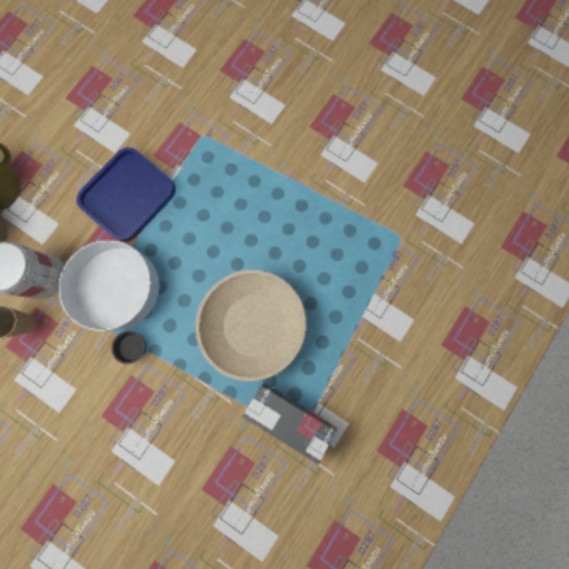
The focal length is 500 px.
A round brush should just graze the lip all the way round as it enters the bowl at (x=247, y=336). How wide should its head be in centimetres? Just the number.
15.6
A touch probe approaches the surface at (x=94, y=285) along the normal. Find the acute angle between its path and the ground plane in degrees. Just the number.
90
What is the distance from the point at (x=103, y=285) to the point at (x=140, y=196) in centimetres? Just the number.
15.6
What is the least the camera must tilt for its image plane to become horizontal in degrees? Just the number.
9
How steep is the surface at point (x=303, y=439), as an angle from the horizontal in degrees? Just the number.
0
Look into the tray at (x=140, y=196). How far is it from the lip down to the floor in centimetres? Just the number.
1.2
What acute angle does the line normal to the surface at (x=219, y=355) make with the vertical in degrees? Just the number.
49
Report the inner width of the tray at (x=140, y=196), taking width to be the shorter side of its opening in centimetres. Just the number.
10.5
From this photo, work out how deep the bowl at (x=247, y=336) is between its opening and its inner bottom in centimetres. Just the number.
3.5
